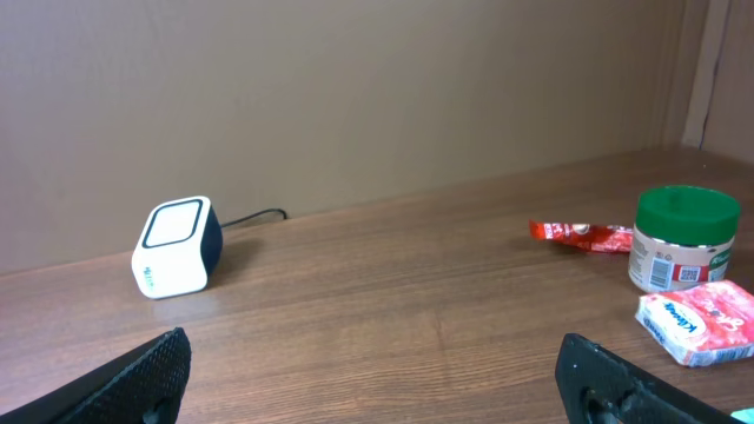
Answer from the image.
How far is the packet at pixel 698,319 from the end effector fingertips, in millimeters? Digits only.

311

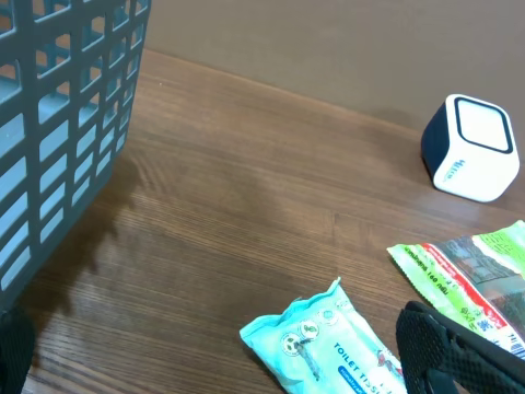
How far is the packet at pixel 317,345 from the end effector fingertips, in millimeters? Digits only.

152

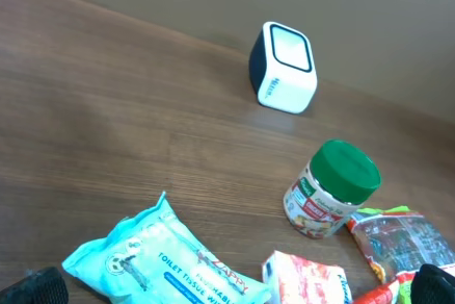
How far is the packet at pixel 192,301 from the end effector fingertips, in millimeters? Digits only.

137

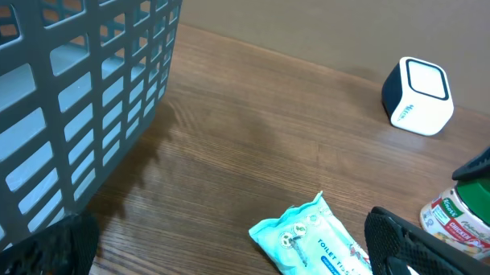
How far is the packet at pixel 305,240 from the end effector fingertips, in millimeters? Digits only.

157

